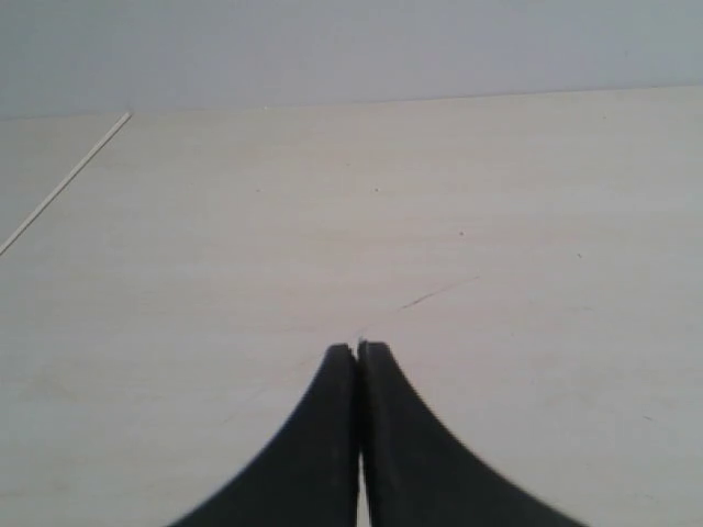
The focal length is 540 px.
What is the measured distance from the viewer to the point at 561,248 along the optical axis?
1.351ft

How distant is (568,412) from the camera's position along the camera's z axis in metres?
0.299

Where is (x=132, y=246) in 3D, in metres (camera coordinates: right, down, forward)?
(-0.187, 0.006, 0.468)

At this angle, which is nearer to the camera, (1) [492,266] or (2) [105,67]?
(1) [492,266]

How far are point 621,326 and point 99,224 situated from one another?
43.6cm

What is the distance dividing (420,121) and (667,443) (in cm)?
42.0

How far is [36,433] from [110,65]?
483 millimetres

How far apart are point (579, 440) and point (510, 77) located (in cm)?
46.4

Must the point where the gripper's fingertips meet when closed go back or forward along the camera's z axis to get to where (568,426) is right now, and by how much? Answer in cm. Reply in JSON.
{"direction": "forward", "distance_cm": 17.3}

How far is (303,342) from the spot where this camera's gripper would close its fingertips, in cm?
24.5

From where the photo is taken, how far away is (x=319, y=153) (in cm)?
57.6

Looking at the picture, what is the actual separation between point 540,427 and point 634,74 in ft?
1.616

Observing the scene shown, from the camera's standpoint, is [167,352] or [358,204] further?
[358,204]

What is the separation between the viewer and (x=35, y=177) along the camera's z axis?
1.930 feet

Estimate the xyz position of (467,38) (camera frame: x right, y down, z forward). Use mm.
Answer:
(133, -226, 613)

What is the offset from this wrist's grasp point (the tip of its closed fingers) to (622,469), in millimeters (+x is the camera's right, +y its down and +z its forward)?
(133, 82, 151)

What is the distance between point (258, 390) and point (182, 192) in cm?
26.9

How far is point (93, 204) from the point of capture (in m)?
0.531

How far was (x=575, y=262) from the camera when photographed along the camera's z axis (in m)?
0.398

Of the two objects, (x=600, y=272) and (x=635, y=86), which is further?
(x=635, y=86)

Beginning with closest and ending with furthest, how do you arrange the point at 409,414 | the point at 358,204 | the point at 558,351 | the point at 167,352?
the point at 409,414, the point at 558,351, the point at 167,352, the point at 358,204

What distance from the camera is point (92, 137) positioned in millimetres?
658

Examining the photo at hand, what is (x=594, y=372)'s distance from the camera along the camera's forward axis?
0.318m

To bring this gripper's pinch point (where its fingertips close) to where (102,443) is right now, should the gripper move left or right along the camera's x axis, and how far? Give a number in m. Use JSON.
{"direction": "left", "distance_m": 0.143}

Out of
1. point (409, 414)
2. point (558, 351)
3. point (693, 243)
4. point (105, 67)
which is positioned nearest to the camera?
point (409, 414)

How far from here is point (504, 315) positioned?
0.361 m

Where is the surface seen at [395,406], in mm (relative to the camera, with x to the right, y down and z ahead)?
(7, 27, 87)
